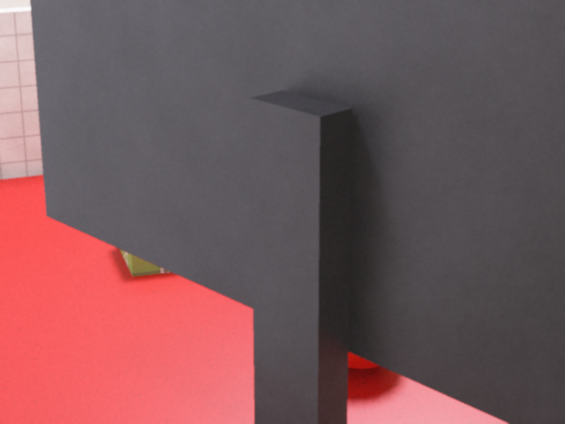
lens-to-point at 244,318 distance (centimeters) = 105.6
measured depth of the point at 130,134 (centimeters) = 80.9
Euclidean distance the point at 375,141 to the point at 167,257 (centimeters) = 22.3
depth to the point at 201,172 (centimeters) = 76.1
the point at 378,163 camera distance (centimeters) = 64.5
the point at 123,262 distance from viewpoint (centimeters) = 117.8
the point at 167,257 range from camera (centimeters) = 81.2
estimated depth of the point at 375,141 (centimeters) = 64.3
